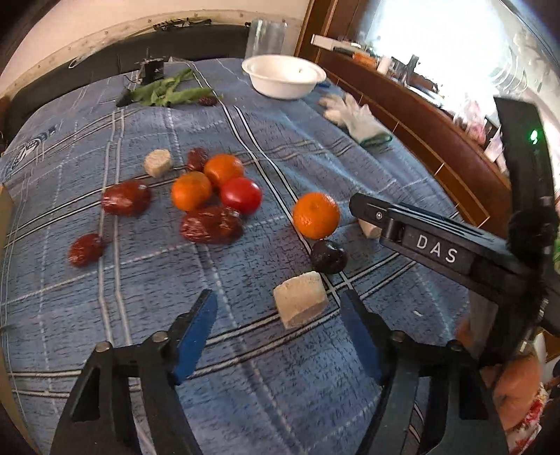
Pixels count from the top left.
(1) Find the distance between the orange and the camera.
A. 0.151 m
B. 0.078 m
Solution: A
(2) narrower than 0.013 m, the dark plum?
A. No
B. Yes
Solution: A
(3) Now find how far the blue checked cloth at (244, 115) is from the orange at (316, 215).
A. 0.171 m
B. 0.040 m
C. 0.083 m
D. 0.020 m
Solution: A
